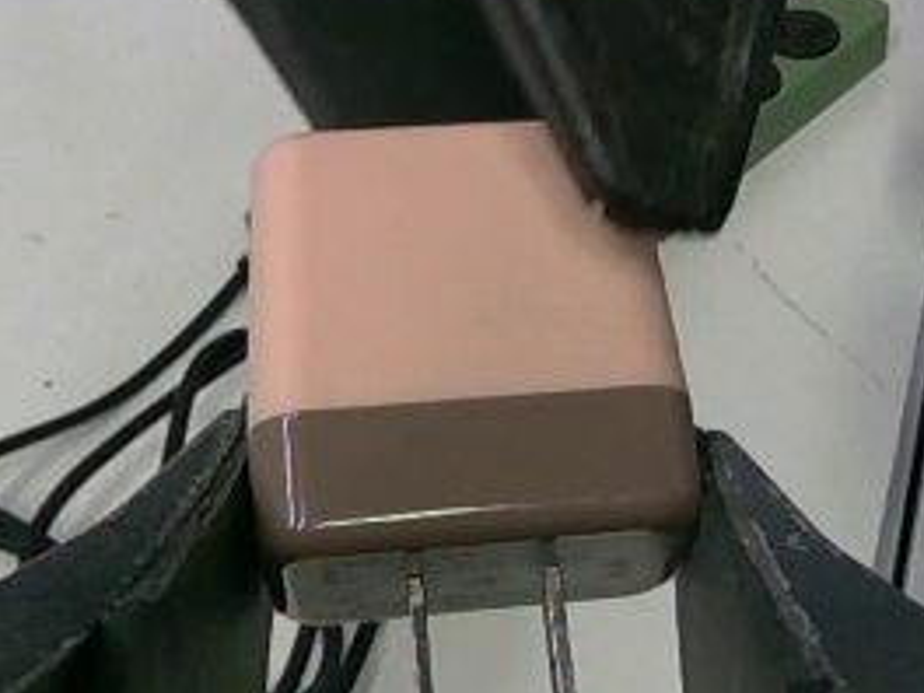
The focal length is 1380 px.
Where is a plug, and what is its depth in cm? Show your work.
Location: (470, 407)
Endpoints: (249, 452), (692, 427)
Span in the image = √((692 − 249)² + (452 − 427)²) = 444 px
Real span ≈ 4.0 cm
Depth = focal length × real span ÷ span in the image = 1380 × 4.0 ÷ 444 = 12.4 cm
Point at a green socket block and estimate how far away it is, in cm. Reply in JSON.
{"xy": [838, 22], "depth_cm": 66.6}
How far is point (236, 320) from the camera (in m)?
0.594
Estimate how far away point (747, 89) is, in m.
0.127
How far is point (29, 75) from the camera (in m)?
0.725
